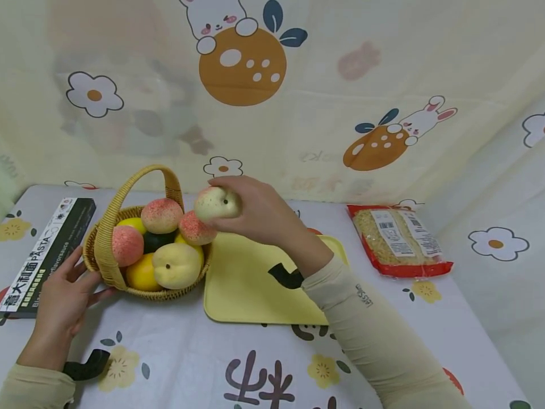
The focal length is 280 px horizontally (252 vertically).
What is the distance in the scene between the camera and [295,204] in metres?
0.75

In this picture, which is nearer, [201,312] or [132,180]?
[132,180]

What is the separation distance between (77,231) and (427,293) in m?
0.75

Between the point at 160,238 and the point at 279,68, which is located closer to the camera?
the point at 279,68

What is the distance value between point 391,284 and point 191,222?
452 mm

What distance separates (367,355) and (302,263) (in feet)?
0.44

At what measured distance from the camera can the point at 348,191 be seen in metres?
0.76

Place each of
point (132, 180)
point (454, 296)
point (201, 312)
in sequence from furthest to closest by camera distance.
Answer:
point (454, 296) > point (201, 312) > point (132, 180)

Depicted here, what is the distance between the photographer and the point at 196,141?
1.803 ft

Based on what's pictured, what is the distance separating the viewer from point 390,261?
0.66 m

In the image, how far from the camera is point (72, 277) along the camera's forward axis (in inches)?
16.45

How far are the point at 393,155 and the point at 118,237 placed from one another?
0.58 metres

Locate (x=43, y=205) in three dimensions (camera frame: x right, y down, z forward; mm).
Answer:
(-528, 2, 578)

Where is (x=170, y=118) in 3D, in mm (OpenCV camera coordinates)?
(-187, -177, 494)

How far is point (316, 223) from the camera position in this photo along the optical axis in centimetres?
72.8

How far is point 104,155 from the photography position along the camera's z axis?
0.57 meters

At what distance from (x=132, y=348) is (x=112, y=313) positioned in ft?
0.26

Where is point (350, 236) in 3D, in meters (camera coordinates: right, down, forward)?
(0.188, 0.086, 0.722)

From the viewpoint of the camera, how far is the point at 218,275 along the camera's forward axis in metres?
0.56

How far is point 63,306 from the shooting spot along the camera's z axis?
35.0 centimetres

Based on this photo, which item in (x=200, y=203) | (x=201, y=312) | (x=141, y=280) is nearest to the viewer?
(x=200, y=203)

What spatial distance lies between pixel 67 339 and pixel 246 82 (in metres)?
0.50

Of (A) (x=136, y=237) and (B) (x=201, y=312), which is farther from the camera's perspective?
(B) (x=201, y=312)
